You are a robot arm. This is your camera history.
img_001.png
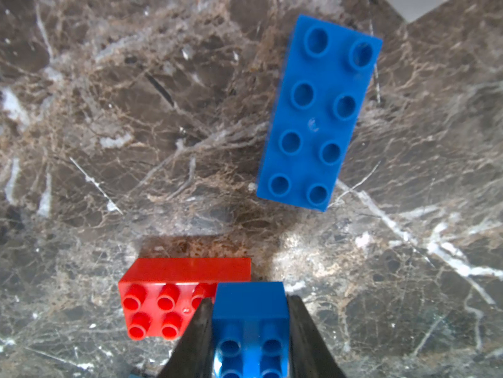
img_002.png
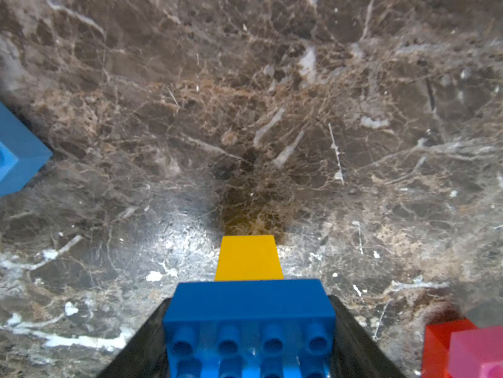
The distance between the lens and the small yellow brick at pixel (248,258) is 11.2 cm.
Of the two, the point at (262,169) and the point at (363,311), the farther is the point at (363,311).
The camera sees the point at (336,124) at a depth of 11.6 cm.
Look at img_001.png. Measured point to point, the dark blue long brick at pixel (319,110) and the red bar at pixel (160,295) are 10.3 cm apart.
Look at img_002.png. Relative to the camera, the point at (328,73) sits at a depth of 10.9 cm.
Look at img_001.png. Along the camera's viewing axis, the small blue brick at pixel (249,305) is 8.7 cm out.
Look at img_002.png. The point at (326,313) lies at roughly 7.9 cm from the camera.
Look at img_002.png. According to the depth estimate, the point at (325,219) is 13.1 cm from the camera.
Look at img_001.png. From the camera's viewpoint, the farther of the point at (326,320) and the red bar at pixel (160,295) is the point at (326,320).
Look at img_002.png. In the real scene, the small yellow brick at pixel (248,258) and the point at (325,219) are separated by 5.4 cm, point to point.
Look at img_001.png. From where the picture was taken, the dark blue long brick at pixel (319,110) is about 8.1 cm away.
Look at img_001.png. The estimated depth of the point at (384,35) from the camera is 9.1 cm.
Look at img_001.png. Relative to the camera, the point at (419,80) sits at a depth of 9.6 cm.
